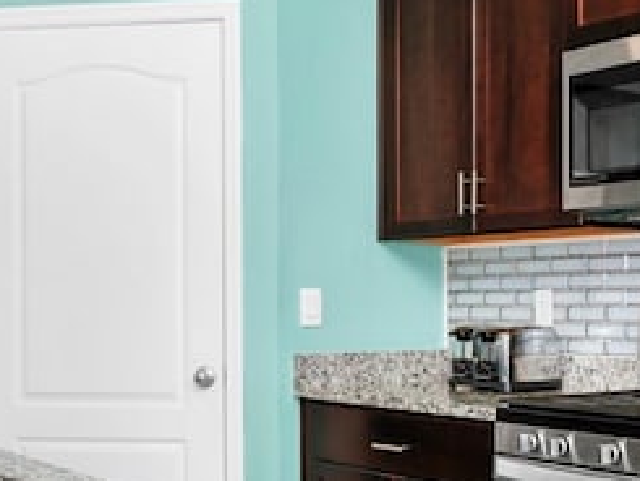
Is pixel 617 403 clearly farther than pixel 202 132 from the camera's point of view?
No

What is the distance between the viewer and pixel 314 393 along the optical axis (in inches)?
135

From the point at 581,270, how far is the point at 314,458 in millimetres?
972

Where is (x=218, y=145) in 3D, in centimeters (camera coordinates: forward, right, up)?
(352, -31, 29)

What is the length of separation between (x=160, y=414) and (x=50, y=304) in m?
0.48

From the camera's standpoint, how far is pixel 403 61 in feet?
11.9

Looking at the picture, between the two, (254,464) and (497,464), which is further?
(254,464)

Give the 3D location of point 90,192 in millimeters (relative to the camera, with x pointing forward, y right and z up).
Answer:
(3565, -701, 145)

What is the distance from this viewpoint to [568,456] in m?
2.51

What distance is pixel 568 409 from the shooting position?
2.53m

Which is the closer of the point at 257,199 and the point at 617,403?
the point at 617,403

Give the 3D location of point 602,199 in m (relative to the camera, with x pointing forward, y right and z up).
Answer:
(2.78, 0.69, 0.10)

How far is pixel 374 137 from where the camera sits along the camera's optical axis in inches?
146

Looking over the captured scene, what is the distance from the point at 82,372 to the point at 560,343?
1.45 meters

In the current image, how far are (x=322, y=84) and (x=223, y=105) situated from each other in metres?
0.32

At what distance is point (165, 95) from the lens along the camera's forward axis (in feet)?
11.7

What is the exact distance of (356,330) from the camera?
3640 millimetres

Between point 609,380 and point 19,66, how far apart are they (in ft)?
6.59

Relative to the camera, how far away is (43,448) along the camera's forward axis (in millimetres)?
3525

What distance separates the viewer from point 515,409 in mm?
2656

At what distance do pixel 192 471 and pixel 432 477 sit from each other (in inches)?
33.1
